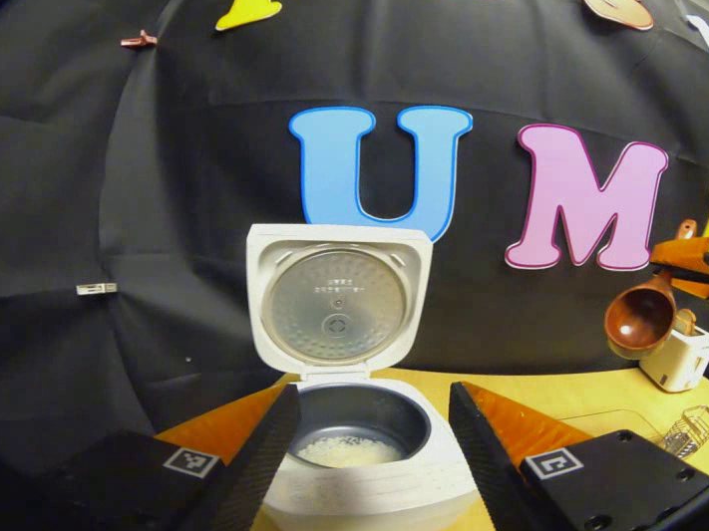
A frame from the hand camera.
| measured depth of the point at (156, 288) | 66.4 cm. |
| nearer the camera, the point at (343, 292) or the point at (563, 355) | The point at (343, 292). |
| nearest pick (the point at (402, 39), the point at (215, 70)) | The point at (402, 39). |
| 3D distance between the point at (156, 288) and the point at (343, 292) | 52.3 cm. |
| distance camera to the point at (531, 70) | 41.3 cm. |
| the point at (241, 122) distance to camera | 56.9 cm. |
